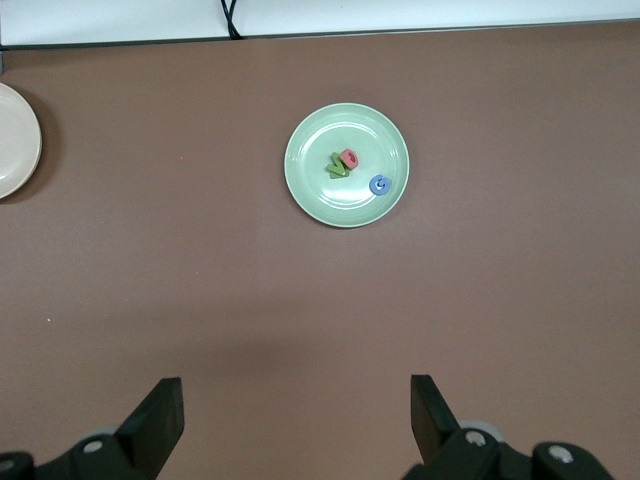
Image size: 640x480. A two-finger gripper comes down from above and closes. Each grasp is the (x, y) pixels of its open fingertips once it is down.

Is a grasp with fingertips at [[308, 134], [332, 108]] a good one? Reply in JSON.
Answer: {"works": false, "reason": "too_narrow"}

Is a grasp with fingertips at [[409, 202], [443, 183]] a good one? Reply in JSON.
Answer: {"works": false, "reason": "misses"}

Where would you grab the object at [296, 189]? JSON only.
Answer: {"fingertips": [[336, 190], [352, 241]]}

